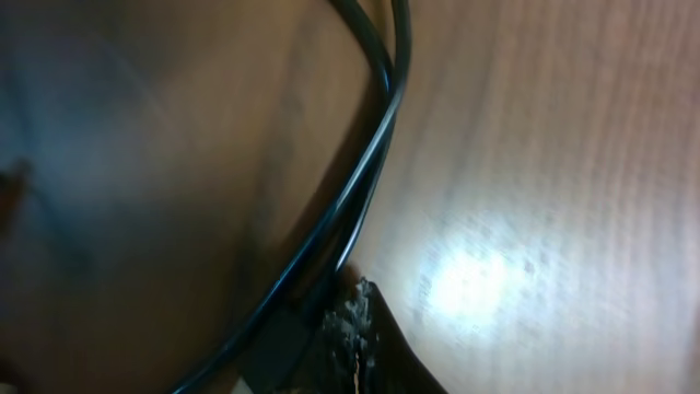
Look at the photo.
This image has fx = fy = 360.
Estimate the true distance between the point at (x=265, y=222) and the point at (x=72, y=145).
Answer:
5.1 centimetres
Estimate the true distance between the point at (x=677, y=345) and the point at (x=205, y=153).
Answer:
15.6 centimetres
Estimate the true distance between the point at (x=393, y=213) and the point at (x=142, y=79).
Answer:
7.3 centimetres
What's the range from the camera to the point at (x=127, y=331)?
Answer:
9.1 centimetres
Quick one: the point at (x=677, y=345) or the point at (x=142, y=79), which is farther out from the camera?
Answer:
the point at (x=677, y=345)
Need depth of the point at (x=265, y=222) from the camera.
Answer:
9.4 centimetres
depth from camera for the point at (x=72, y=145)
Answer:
8.7 centimetres
